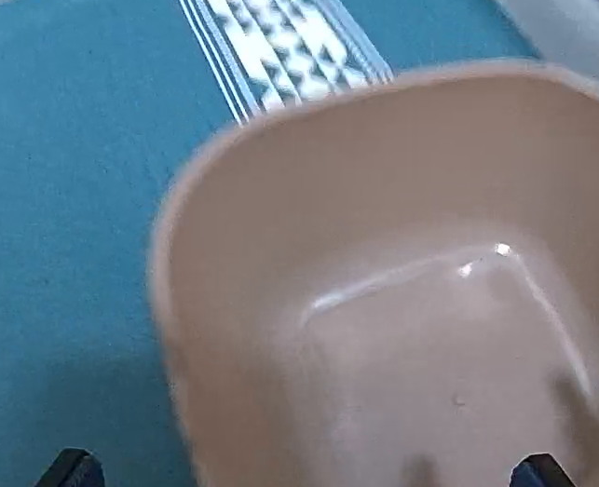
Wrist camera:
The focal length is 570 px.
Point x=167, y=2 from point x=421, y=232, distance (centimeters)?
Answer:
About 16.5 cm, straight-line.
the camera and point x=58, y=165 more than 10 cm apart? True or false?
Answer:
True.
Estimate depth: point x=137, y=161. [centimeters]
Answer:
Around 21.2 cm.
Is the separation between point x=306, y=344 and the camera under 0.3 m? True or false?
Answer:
True.
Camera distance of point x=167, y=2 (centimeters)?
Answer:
Close to 25.5 cm.
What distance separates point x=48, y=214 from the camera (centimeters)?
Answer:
About 19.8 cm.
